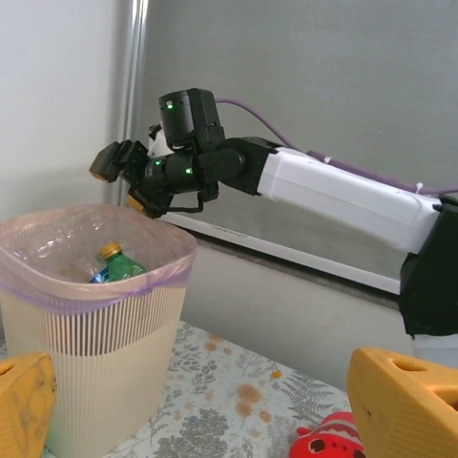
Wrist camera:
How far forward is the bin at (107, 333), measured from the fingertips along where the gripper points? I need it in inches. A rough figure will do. About 11 inches along the axis.
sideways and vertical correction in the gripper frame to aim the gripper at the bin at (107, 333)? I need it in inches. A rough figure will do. Move the gripper 4 inches to the left and 9 inches down.
